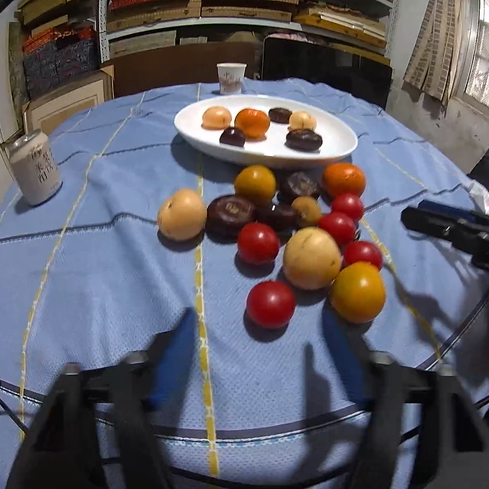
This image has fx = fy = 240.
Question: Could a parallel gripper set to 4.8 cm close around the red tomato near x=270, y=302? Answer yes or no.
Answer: Yes

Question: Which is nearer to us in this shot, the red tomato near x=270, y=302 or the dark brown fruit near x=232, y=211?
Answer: The red tomato

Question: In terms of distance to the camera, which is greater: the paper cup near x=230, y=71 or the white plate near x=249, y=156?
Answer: The paper cup

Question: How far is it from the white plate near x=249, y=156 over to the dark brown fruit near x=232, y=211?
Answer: 71 mm

